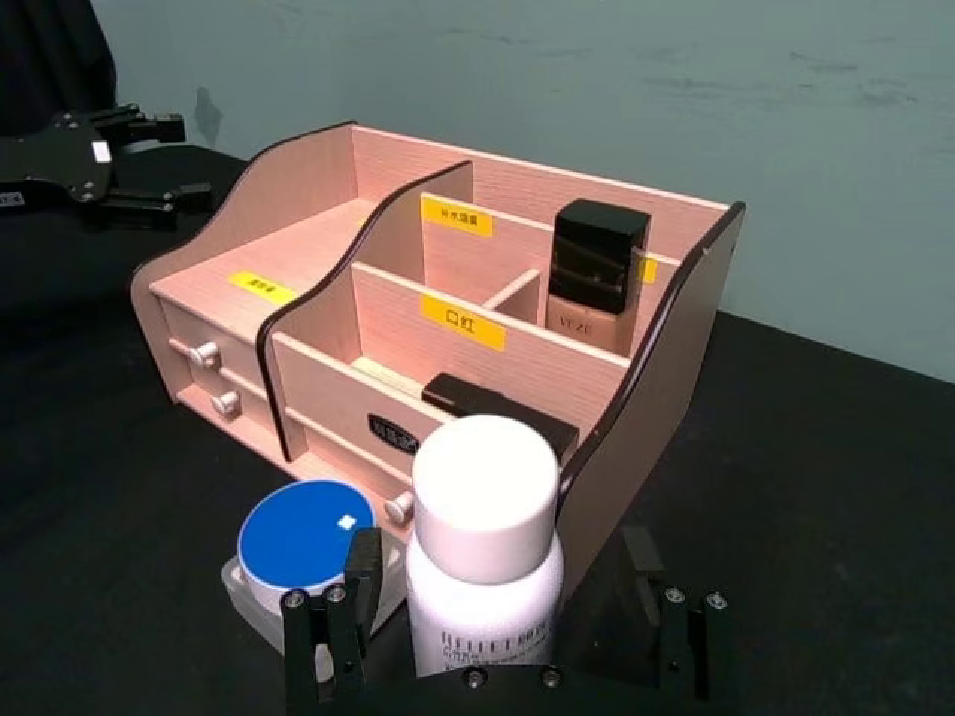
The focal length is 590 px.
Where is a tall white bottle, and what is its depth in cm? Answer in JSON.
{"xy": [485, 558], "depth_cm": 13.4}
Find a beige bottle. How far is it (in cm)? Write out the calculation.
Location: (591, 305)
Endpoints: (551, 269), (635, 281)
Size in the image = sqrt((635 - 551)**2 + (281 - 269)**2) = 85 px
Physical size ~ 3.8 cm
Distance = focal length * physical size / size in the image = 590 * 3.8 / 85 = 26.4 cm
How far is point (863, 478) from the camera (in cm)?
32.6
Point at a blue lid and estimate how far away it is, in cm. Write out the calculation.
Location: (296, 533)
Endpoints: (267, 584), (336, 483)
Size in the image = sqrt((336 - 267)**2 + (584 - 483)**2) = 122 px
Physical size ~ 4.9 cm
Distance = focal length * physical size / size in the image = 590 * 4.9 / 122 = 23.7 cm
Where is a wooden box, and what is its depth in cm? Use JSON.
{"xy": [306, 306], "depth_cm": 29.5}
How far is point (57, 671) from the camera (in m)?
0.240
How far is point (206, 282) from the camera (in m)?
0.339
